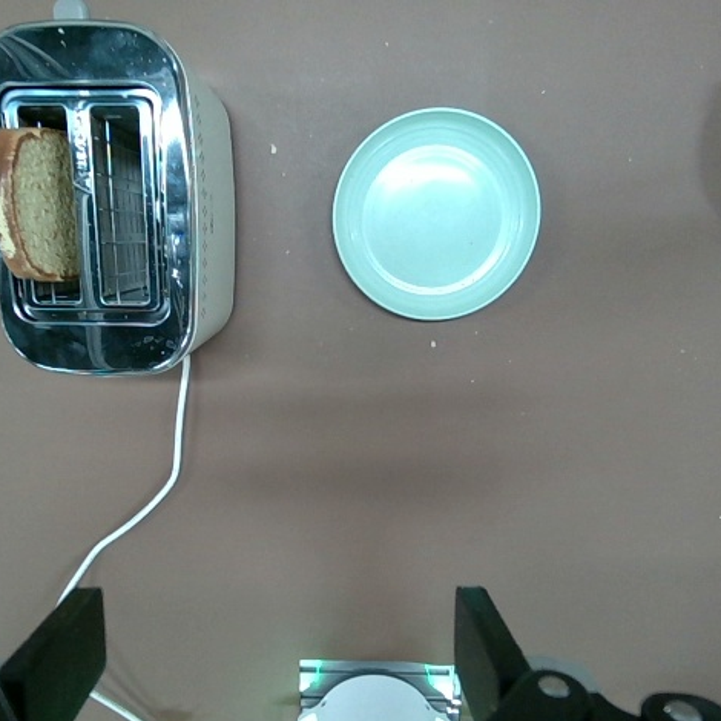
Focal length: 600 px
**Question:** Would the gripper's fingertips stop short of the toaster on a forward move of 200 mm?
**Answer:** Yep

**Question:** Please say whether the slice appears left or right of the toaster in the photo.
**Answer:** left

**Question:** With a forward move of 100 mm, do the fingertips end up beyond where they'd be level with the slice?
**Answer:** Nope

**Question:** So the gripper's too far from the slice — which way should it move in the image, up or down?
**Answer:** up

